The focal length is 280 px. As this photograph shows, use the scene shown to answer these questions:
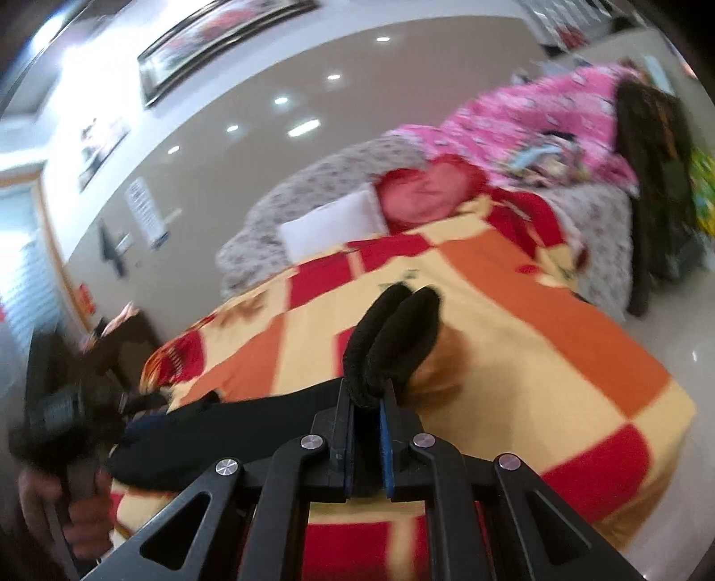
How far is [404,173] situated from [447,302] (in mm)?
942

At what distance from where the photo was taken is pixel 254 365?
370 millimetres

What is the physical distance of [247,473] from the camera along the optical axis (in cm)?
6.9

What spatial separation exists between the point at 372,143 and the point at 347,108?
1.334 feet

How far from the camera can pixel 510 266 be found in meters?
0.306

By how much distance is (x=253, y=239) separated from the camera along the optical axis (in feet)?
3.835

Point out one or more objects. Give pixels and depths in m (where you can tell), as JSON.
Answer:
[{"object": "pink quilt", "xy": [549, 115]}, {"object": "white pillow", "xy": [330, 224], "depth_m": 1.002}, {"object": "red heart cushion", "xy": [428, 187], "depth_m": 0.910}, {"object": "pants", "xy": [232, 429]}]

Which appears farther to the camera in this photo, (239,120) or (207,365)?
(239,120)

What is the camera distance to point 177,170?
126.3 cm

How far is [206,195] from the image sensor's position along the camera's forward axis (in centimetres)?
134.2

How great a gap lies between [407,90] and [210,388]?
1.662 meters

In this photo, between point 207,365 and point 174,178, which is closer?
point 207,365

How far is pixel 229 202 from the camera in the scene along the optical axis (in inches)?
53.78

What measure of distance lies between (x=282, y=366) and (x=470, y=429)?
0.832ft

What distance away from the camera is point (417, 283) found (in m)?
0.349

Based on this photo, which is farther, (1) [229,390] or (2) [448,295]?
(1) [229,390]

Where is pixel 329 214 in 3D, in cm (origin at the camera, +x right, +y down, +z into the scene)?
(-12.0, -40.0, 102.1)

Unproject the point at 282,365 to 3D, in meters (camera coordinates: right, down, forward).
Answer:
(-0.101, 0.062, 0.346)
